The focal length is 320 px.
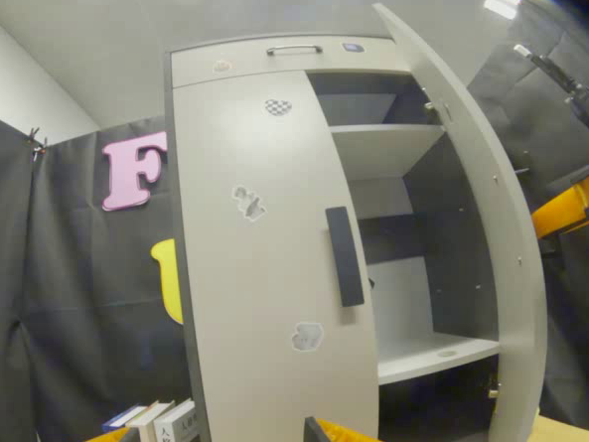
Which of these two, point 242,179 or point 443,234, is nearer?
point 242,179

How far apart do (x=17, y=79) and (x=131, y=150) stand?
1353 millimetres

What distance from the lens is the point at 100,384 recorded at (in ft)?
2.639

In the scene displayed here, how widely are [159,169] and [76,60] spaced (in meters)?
1.778

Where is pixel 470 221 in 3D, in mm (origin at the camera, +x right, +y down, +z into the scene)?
(348, -13, 559)

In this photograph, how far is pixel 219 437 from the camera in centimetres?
36.3

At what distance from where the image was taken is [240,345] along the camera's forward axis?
413mm

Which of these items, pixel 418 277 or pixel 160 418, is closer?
pixel 160 418

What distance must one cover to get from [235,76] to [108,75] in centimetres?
230.6

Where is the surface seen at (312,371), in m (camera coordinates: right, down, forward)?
(0.035, 0.238, 0.404)

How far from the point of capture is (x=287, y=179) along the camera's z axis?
1.626 feet

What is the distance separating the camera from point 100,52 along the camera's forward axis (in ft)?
5.879

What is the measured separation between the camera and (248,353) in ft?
1.344

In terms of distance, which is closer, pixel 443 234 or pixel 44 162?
pixel 443 234

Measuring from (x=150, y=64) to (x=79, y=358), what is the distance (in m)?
2.447

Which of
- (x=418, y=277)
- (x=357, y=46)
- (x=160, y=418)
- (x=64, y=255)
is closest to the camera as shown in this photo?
(x=160, y=418)

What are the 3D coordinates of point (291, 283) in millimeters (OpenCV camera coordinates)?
(-3, 100, 444)

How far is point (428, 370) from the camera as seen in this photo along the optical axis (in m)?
0.441

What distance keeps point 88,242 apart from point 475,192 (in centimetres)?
117.2

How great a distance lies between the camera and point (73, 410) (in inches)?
28.82

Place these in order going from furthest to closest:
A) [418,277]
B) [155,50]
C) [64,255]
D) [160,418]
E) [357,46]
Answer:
[155,50] → [64,255] → [418,277] → [357,46] → [160,418]

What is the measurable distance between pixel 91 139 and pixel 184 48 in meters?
0.825

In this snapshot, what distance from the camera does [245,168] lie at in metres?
0.500
